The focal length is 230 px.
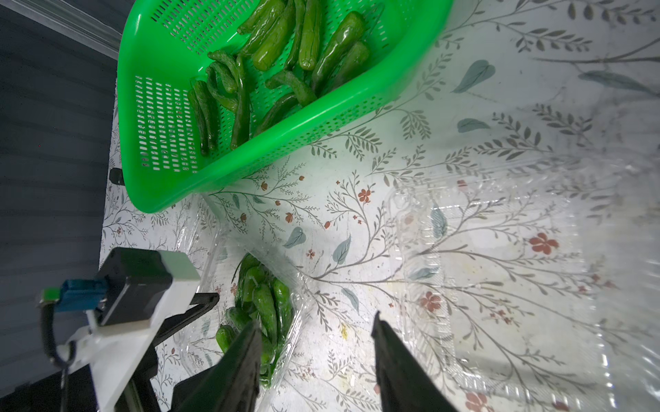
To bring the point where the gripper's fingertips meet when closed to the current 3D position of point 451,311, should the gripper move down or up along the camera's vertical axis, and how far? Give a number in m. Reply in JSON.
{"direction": "down", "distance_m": 0.036}

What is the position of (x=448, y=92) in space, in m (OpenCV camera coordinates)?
(0.116, -0.091, 0.206)

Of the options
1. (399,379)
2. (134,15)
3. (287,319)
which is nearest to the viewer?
(399,379)

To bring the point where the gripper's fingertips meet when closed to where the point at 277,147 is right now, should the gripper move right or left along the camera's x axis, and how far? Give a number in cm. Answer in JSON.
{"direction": "left", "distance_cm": 3.4}

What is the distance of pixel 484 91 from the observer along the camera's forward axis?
19.3cm

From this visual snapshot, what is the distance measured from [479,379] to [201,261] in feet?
1.169

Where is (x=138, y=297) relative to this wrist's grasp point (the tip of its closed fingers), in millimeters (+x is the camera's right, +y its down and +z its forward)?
(-112, 4, 47)

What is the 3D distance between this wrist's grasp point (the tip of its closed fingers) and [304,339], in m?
0.192

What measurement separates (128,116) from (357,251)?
1.080ft

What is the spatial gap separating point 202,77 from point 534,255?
46.1cm

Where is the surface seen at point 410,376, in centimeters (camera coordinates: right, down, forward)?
(2.6, 4.7, 6.7)

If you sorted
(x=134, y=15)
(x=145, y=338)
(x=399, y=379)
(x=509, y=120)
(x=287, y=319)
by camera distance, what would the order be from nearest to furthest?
(x=399, y=379) < (x=145, y=338) < (x=509, y=120) < (x=287, y=319) < (x=134, y=15)

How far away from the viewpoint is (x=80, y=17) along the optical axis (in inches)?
19.55

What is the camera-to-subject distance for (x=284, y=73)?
0.266 meters

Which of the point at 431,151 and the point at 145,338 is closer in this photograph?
the point at 145,338

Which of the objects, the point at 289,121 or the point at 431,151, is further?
the point at 431,151

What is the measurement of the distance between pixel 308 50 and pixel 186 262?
0.761 ft

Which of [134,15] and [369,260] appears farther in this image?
[134,15]

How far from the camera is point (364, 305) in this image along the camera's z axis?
0.757 ft

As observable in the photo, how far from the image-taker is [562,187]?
16.6 centimetres

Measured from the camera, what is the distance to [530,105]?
0.584 feet

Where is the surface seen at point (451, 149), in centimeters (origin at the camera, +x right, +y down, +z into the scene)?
(11.6, -4.3, 20.2)

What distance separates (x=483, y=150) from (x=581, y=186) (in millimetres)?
64

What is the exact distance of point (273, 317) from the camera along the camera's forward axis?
0.823 ft

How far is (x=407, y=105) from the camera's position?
22.3 cm

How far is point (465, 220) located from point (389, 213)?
6.3cm

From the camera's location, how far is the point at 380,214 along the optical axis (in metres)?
0.229
